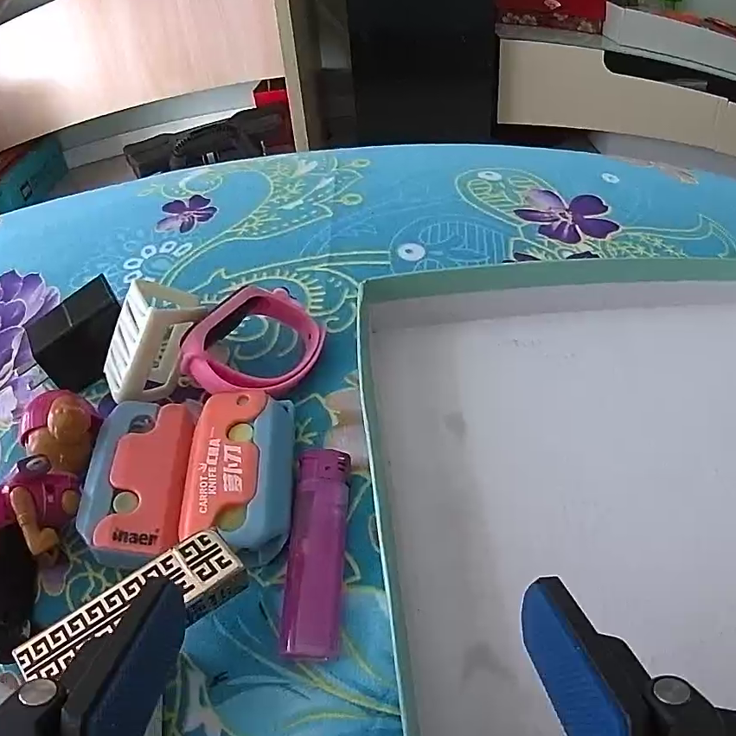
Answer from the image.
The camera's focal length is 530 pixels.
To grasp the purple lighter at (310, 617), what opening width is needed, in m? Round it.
about 0.02m
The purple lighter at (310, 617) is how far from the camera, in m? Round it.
about 0.17m
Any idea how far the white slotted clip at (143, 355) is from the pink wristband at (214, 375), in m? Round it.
about 0.03m
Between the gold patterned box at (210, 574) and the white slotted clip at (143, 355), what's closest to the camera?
the gold patterned box
